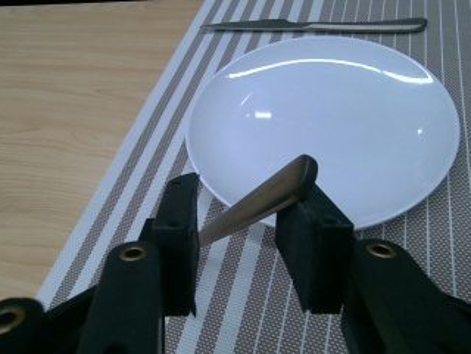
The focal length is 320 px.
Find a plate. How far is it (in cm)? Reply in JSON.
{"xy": [331, 99], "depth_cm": 27.7}
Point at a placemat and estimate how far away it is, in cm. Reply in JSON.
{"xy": [459, 233], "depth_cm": 19.9}
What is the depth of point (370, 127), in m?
0.253
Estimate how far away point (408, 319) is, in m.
0.052
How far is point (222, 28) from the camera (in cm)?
36.6
